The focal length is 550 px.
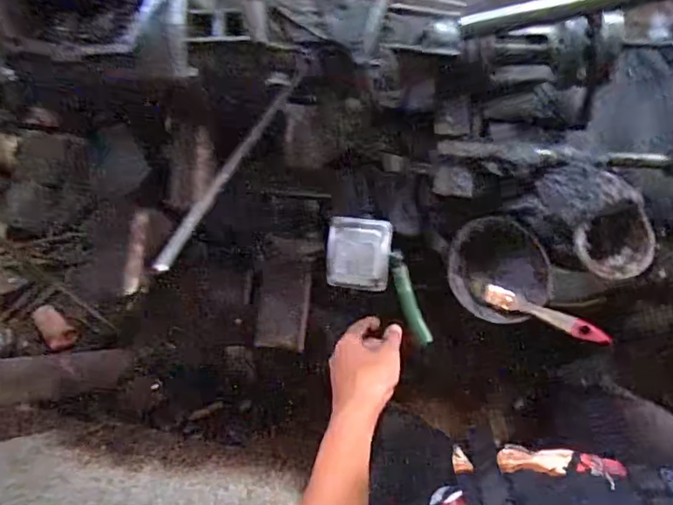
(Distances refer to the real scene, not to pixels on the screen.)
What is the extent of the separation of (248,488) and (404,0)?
1.016 m

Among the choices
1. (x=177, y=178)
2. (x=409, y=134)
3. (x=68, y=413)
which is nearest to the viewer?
(x=409, y=134)

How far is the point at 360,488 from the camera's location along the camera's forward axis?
0.448m

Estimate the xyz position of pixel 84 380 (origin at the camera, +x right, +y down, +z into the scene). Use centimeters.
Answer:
(-56.5, 28.6, 125.5)

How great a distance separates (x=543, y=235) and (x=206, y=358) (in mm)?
957

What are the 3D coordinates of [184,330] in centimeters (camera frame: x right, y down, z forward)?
(-36.4, 18.7, 133.9)

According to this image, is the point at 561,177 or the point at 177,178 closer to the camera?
the point at 561,177

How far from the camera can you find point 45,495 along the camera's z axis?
1.017m

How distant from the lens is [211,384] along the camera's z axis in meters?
1.341

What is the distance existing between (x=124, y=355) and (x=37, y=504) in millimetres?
364

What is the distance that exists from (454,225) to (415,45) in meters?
0.212

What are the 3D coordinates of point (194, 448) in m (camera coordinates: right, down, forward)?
(-0.323, 0.449, 1.269)

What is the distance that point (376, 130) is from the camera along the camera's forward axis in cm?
63.5

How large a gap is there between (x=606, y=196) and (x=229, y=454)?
3.378 ft

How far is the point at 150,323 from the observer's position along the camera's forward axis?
1.308 meters

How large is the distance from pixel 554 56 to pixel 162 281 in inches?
40.64

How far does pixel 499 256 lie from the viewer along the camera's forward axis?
2.139ft

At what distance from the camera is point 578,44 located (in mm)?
526

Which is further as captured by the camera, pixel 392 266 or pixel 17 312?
pixel 17 312

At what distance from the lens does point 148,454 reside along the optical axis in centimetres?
121.9

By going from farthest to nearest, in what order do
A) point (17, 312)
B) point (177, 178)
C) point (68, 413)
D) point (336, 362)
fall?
point (17, 312) → point (68, 413) → point (177, 178) → point (336, 362)

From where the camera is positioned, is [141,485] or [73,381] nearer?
[141,485]

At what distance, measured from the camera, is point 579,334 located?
60.9 cm
